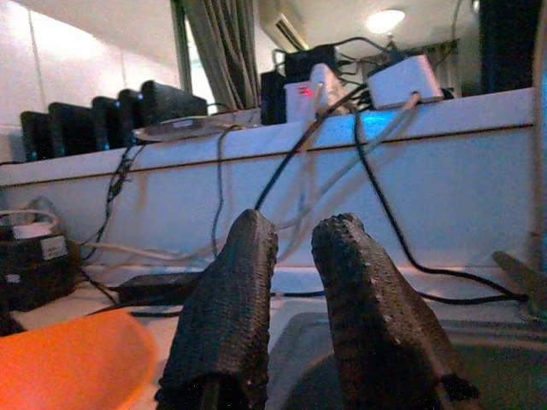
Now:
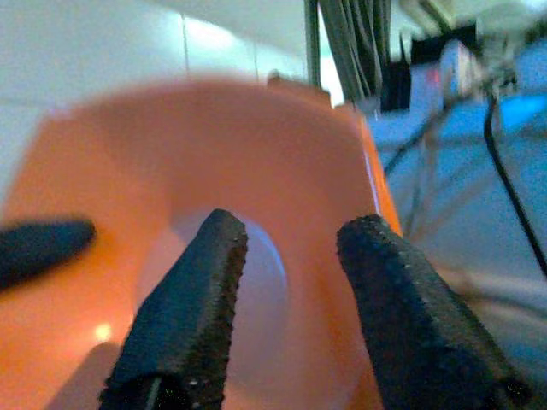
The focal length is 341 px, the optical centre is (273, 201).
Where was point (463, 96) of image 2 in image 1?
[333, 109]
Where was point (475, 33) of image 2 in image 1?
[336, 56]
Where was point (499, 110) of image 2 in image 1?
[361, 121]
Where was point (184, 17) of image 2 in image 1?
[30, 13]
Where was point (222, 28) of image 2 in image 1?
[80, 30]
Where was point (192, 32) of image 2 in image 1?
[42, 30]
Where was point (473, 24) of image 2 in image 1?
[333, 48]
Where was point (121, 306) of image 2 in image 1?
out of view
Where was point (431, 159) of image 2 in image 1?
[310, 165]
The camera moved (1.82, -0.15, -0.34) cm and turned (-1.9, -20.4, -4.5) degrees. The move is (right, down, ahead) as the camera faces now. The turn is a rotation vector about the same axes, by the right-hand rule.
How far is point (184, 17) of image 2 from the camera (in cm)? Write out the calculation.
Same point in image 1: (30, 13)
Lens distortion: small
Corrected for the turn = (30, 13) rotated by (1.9, 20.4, 4.5) degrees = (191, 16)
Shift in x = 191 - 184 = 7 px, too small to triangulate
Depth by eye ≈ 92.4 cm
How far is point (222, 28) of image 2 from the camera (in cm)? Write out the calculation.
Same point in image 1: (80, 30)
Lens distortion: small
Corrected for the turn = (80, 30) rotated by (1.9, 20.4, 4.5) degrees = (229, 27)
Shift in x = 229 - 222 = 7 px, too small to triangulate
Depth by eye ≈ 100.9 cm
